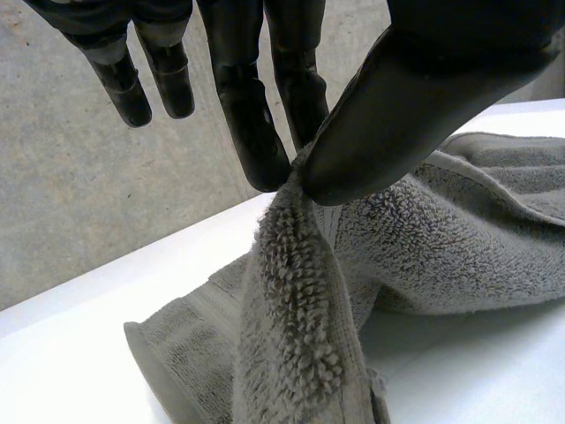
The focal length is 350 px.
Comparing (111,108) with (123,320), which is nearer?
(123,320)

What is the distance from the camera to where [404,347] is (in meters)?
0.24

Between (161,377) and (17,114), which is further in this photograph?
(17,114)

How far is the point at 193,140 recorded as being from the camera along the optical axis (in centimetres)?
67.1

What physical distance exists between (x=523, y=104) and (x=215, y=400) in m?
0.87

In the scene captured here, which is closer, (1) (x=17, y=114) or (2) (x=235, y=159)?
(1) (x=17, y=114)

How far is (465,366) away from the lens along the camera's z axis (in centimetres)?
21.8

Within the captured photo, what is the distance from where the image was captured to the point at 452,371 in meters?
0.22

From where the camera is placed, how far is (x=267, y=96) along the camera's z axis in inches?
28.44

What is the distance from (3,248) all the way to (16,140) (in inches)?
7.07

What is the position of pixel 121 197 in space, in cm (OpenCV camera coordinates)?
(-29.6, -3.2, 63.1)

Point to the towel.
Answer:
[300,300]

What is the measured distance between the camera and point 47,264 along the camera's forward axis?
0.60m

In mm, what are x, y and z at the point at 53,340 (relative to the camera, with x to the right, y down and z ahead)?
(-273, 149, 408)

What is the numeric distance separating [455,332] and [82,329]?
40.7 cm

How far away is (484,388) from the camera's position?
20.2 cm

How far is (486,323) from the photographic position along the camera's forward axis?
24.3 cm

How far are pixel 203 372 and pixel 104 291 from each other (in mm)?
304
